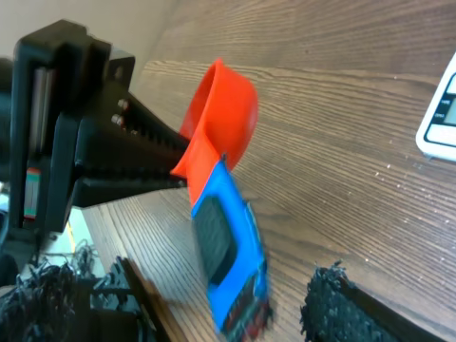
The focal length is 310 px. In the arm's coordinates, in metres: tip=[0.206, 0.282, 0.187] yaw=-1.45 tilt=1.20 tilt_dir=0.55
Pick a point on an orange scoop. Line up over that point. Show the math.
Orange scoop: at (218, 124)
Where the gripper would land: (406, 331)
Error right in the image ~ 0.002 m
Error up in the image ~ 0.070 m
Image right, in the arm's axes = (cos(yaw), sin(yaw)) = (cos(-1.45), sin(-1.45)) = (0.121, -0.993)
Image up, in the arm's axes = (-sin(yaw), cos(yaw)) = (0.993, 0.121)
Move = error right * image right + error up * image up = 0.002 * (0.121, -0.993) + 0.070 * (0.993, 0.121) = (0.070, 0.006) m
New position = tip + move = (0.206, 0.282) + (0.070, 0.006) = (0.276, 0.288) m
Distance to move = sqrt(0.070**2 + 0.006**2) = 0.070 m
Lined up already (within 0.02 m)? 0.070 >= 0.02, so no
